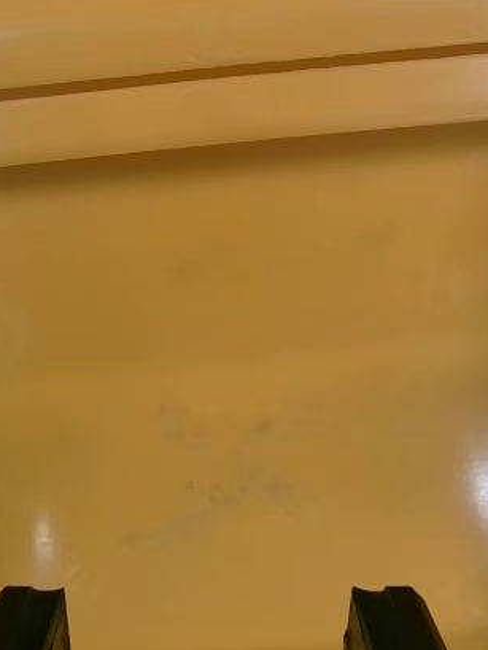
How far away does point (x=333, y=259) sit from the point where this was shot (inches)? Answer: 9.0 in from the camera.
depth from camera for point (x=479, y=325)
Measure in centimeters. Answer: Close to 24.2 cm.
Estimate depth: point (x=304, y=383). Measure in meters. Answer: Maybe 0.245 m.
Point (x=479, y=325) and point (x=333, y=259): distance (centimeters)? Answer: Approximately 6.3 cm.
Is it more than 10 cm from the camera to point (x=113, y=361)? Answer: yes
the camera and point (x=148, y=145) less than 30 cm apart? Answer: yes
